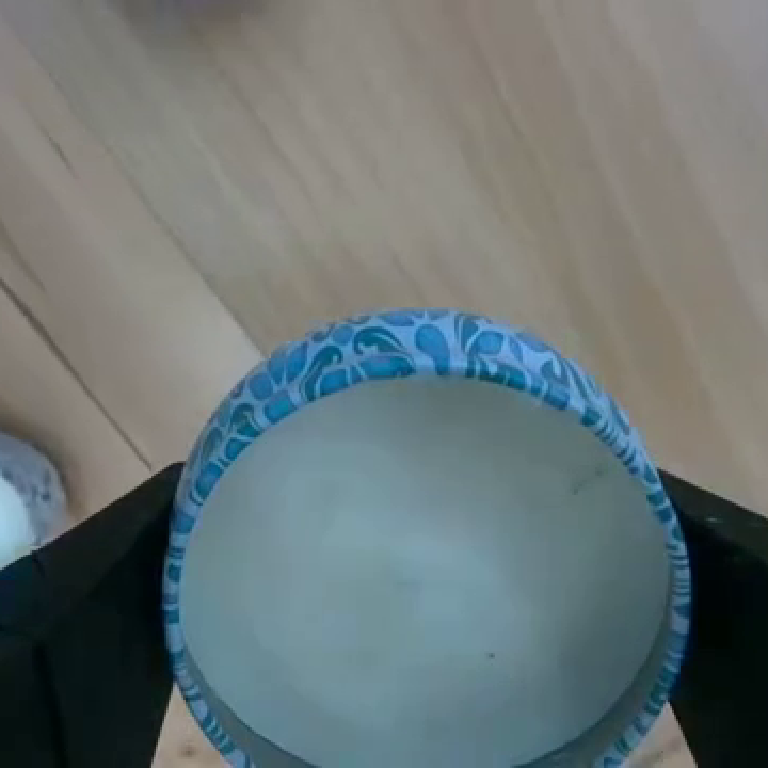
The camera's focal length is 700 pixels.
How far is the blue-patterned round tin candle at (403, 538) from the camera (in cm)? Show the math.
Real span ≈ 5.5 cm
Endpoints: (169, 538), (683, 538)
Apparent span = 683 − 169 = 514 px
Distance from the camera = focal length × real span ÷ apparent span = 700 × 5.5 ÷ 514 = 7.5 cm
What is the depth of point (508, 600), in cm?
8.1
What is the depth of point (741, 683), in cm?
7.5
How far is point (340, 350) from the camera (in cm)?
7.2
